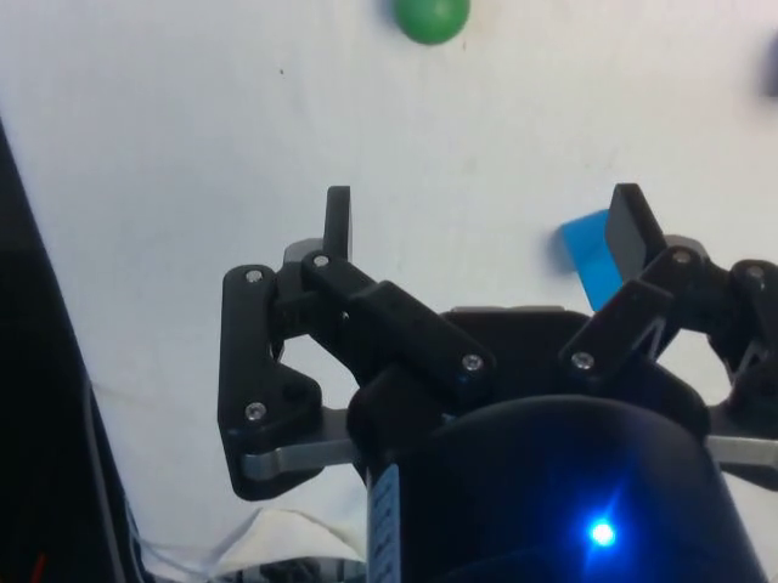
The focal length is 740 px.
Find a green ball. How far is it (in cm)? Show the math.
Location: (428, 21)
Endpoints: (398, 22), (464, 22)
Span in pixels = 464 − 398 = 66 px
True span ≈ 3.7 cm
Depth = focal length × true span / span in pixels = 740 × 3.7 / 66 = 41.5 cm
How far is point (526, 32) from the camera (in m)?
0.449
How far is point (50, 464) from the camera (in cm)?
85.0
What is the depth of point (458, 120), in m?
0.487
